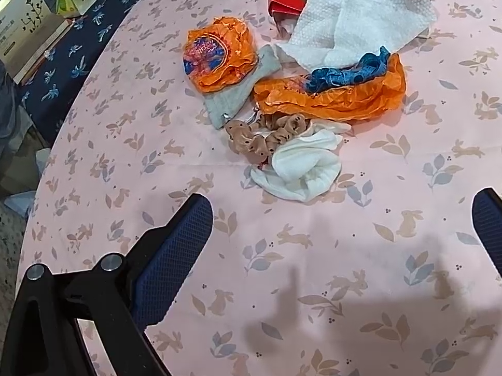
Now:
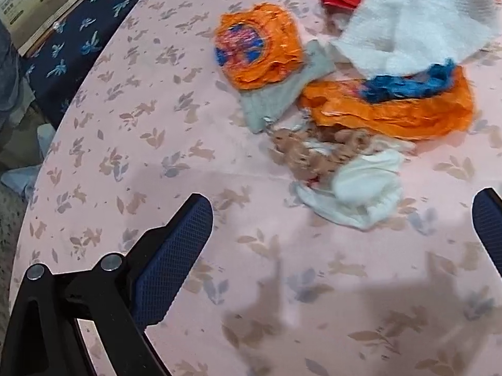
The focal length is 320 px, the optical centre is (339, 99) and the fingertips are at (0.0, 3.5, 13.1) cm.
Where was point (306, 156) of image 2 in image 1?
[249, 139]
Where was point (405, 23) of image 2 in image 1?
[343, 20]
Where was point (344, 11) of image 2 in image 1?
[292, 17]
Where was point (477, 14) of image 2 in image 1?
[411, 4]
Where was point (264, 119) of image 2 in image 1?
[224, 116]
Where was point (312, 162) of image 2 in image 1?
[254, 144]
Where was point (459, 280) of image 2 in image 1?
[398, 247]
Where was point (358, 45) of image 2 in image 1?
[304, 45]
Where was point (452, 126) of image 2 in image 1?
[381, 106]
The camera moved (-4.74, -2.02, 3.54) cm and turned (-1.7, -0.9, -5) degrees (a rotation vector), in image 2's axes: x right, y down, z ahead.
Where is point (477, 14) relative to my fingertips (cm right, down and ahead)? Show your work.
In image 1: (411, 4)
Lens distortion: too large to triangulate
Estimated depth ~ 29.3 cm
Right of the camera ~ 13.9 cm
Down from the camera ~ -8.6 cm
Offset = (right, down, depth) - fingertips = (13.9, -8.6, 29.3) - (0.0, 3.5, 13.1) = (13.9, -12.1, 16.2) cm
If I closed now, would that point be between the fingertips? no
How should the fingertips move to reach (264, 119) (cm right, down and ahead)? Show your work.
In image 1: (224, 116)
Lens distortion: too large to triangulate
Estimated depth ~ 27.9 cm
Right of the camera ~ -6.7 cm
Down from the camera ~ 1.8 cm
Offset = (right, down, depth) - fingertips = (-6.7, 1.8, 27.9) - (0.0, 3.5, 13.1) = (-6.7, -1.7, 14.8) cm
If I closed now, would that point be between the fingertips? no
